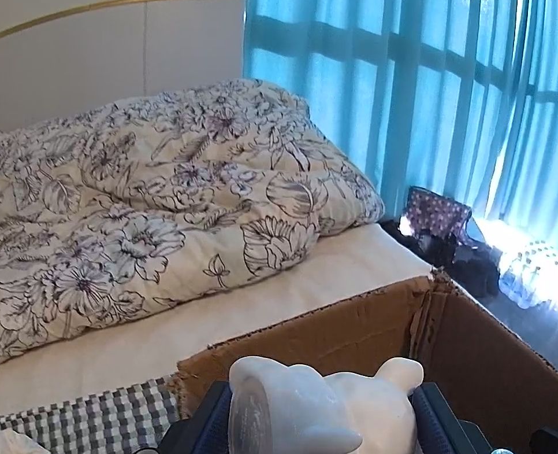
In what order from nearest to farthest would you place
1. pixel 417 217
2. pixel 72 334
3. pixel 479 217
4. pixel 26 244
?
pixel 72 334 → pixel 26 244 → pixel 417 217 → pixel 479 217

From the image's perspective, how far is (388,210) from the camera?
6.054 feet

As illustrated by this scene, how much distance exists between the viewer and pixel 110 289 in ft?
1.441

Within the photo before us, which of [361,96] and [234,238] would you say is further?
[361,96]

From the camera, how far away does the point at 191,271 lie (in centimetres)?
46.7

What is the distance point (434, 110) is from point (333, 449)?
1902 mm

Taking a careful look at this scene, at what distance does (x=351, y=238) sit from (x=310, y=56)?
3.192 ft

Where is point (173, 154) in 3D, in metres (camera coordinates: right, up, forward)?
(-0.198, 0.140, 0.640)

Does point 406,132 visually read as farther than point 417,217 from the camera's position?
No

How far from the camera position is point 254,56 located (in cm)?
124.6

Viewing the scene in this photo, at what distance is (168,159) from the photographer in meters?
0.641

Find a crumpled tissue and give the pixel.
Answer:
(18, 449)

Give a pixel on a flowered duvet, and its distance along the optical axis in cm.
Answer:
(106, 226), 53.7 cm

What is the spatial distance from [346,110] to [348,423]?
4.874 feet

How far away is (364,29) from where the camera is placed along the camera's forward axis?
4.271 ft

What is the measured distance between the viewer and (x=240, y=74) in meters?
1.177

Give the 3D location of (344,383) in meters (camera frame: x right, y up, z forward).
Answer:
(0.019, -0.046, 0.098)

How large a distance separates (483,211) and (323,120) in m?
1.317

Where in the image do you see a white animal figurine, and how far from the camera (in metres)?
(312,449), 0.072 metres

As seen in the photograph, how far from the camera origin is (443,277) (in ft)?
0.872
